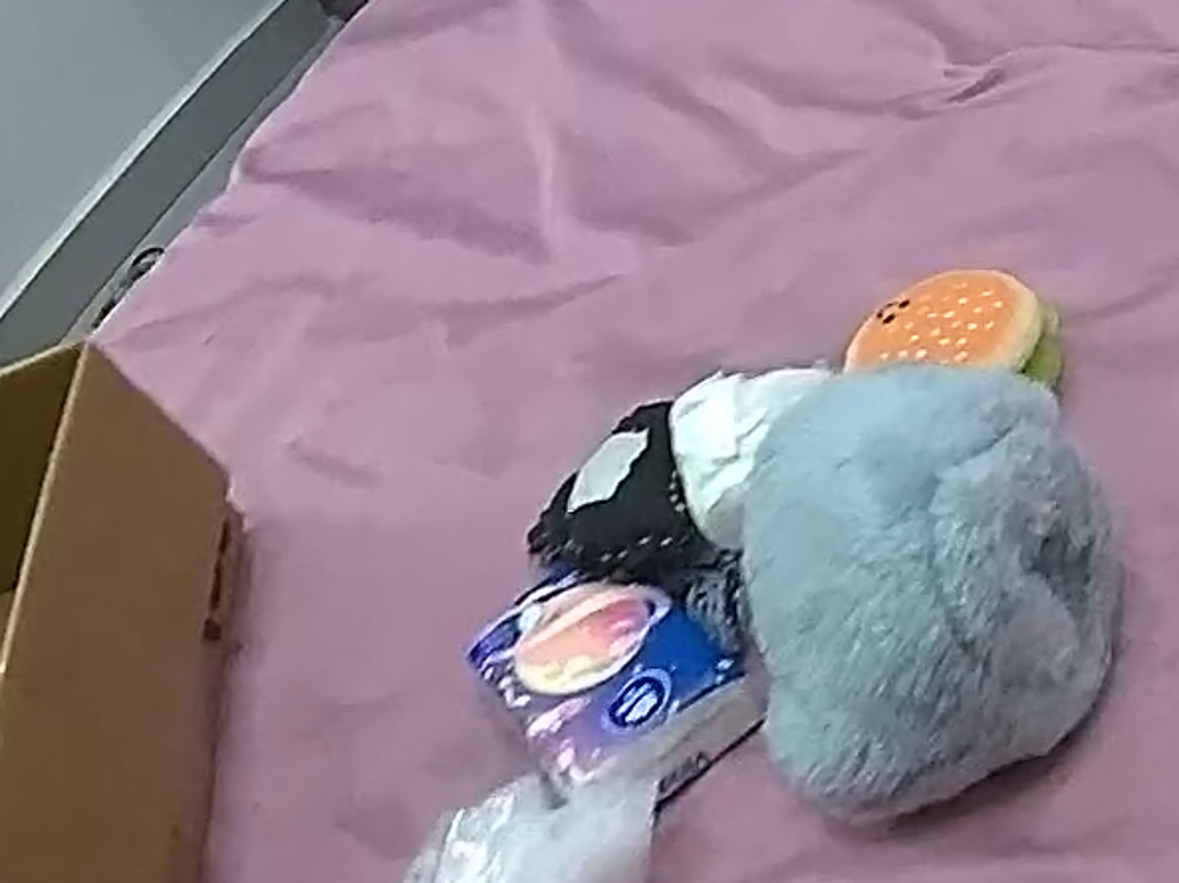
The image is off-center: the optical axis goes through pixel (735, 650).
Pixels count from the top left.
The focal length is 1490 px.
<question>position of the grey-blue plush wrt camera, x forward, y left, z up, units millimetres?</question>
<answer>(285, -36, 9)</answer>
